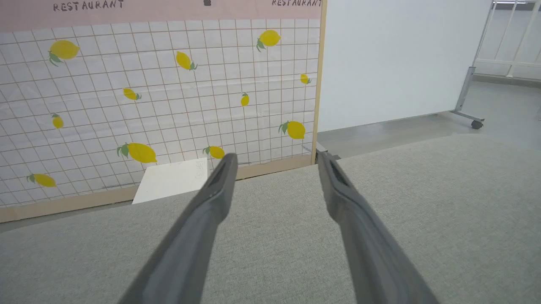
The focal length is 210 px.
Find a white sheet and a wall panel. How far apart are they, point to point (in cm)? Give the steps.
White sheet: at (173, 179), depth ≈ 71.6 cm
Wall panel: at (148, 84), depth ≈ 65.7 cm
Gap in the image plane ≈ 31.9 cm
Depth gap = 71.6 - 65.7 = 5.9 cm
Distance = √(gap in the image plane² + depth gap²) = √(31.9² + 5.9²) = 32.4 cm
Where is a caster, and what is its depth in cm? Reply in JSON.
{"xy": [477, 124], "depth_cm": 126.4}
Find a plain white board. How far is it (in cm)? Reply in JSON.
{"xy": [393, 63], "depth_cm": 109.2}
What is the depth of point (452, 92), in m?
1.32
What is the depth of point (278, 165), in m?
0.94
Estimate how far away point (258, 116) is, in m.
0.81
